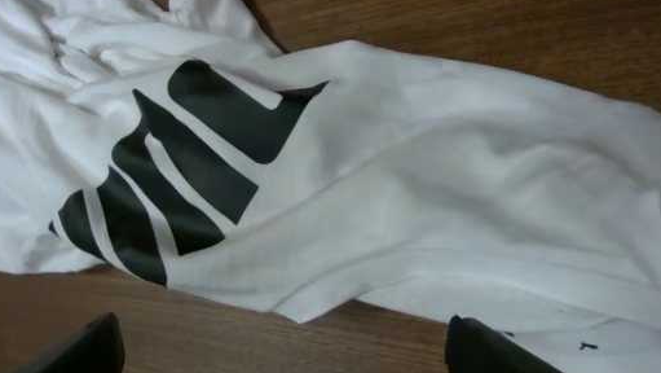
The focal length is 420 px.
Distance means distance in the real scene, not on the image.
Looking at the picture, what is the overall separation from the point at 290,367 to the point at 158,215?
9.6cm

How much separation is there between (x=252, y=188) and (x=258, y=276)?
0.036 meters

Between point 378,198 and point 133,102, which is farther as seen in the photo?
point 133,102

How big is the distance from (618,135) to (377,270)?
0.301 feet

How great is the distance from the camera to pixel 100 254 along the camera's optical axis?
19.7 cm

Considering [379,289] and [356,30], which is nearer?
[379,289]

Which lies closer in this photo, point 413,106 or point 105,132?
point 413,106

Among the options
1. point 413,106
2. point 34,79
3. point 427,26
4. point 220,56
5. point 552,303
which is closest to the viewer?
point 552,303

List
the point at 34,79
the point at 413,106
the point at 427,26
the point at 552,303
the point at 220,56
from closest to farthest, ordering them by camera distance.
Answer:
the point at 552,303, the point at 413,106, the point at 427,26, the point at 220,56, the point at 34,79

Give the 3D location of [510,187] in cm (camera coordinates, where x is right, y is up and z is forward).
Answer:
(5.9, 0.0, 14.4)

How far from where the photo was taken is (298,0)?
0.224 m

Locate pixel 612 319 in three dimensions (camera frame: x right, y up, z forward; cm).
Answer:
(9.0, -4.2, 14.2)

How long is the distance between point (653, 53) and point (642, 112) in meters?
0.032

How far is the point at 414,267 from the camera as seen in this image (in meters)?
0.150

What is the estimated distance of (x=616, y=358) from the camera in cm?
14.5

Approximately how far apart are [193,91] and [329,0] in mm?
90

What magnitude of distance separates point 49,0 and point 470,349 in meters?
0.382

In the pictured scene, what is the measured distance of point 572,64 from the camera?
17.0 cm

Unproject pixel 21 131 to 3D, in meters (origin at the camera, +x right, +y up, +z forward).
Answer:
(-0.207, 0.037, 0.261)

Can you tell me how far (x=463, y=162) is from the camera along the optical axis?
0.152 m

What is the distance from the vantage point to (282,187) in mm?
169

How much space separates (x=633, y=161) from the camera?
0.143 meters

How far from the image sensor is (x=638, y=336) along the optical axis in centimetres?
14.1
